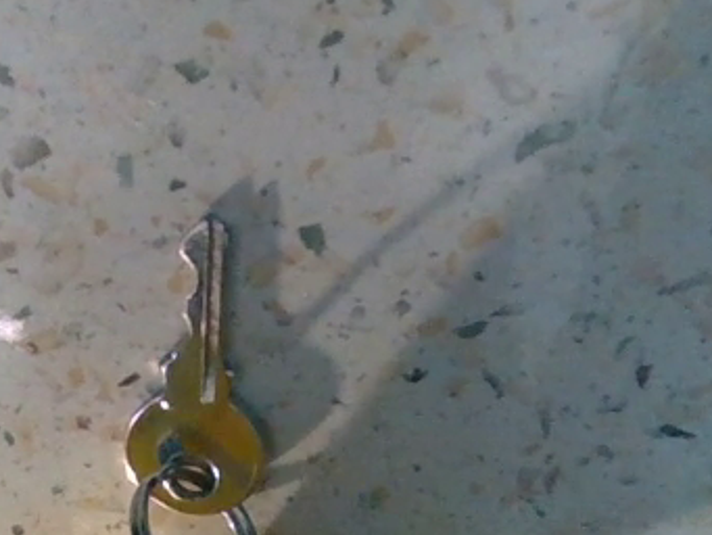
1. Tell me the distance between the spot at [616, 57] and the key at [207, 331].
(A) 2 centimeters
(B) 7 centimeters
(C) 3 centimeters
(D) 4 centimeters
(D) 4 centimeters
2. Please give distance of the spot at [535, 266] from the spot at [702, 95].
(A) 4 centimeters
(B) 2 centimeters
(B) 2 centimeters
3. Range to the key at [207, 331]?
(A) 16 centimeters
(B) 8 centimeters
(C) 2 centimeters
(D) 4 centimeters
(B) 8 centimeters
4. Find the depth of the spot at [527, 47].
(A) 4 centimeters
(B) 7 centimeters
(B) 7 centimeters
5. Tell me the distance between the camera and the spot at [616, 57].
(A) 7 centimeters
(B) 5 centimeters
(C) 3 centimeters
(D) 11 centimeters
(A) 7 centimeters
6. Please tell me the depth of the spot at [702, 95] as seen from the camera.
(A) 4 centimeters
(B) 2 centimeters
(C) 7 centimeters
(C) 7 centimeters
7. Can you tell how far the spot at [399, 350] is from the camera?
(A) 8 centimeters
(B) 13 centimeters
(A) 8 centimeters
